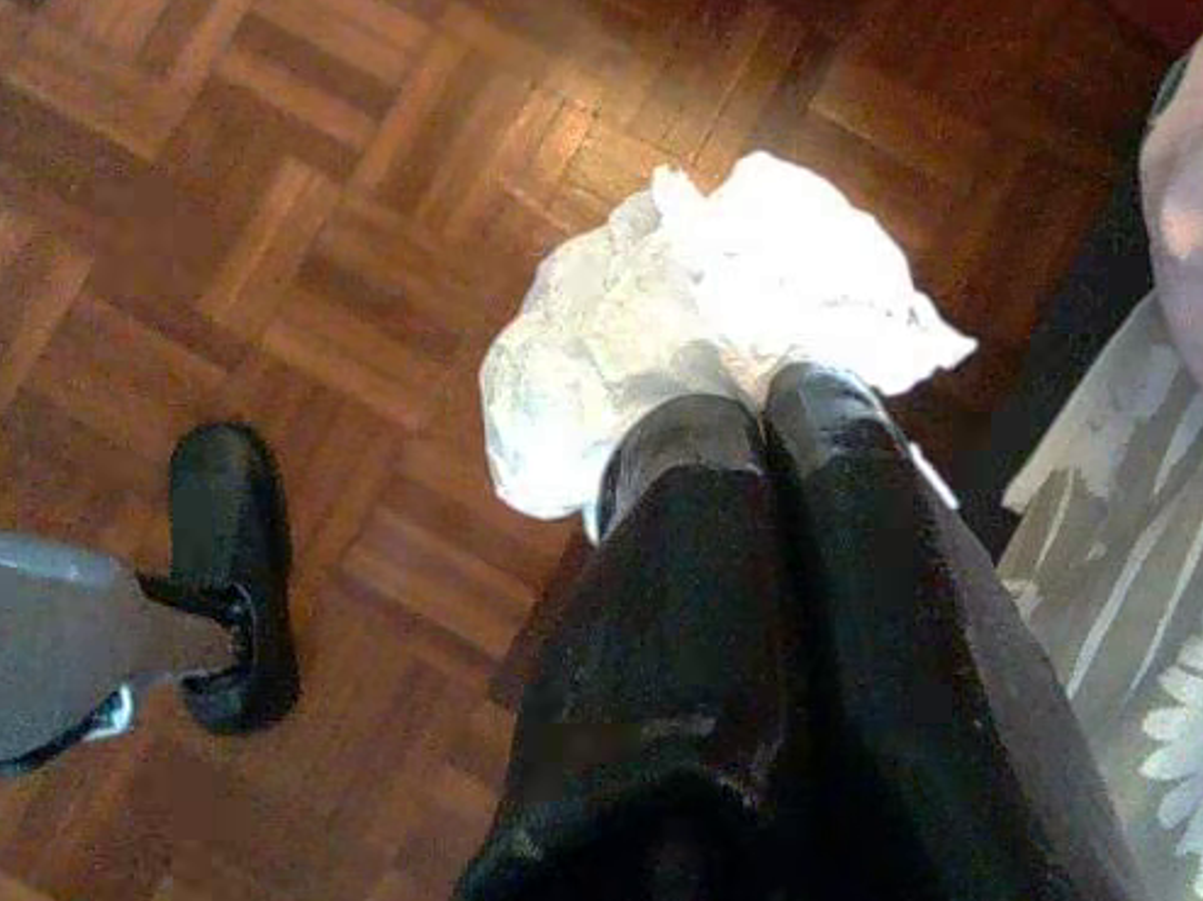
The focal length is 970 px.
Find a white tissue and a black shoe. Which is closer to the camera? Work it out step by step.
White tissue: at (695, 293), depth ≈ 10.7 cm
Black shoe: at (227, 500), depth ≈ 64.1 cm
Compare the depths: 10.7 < 64.1
Closer: white tissue
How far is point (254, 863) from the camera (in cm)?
66.1
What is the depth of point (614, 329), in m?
0.106
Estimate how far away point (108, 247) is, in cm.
66.4
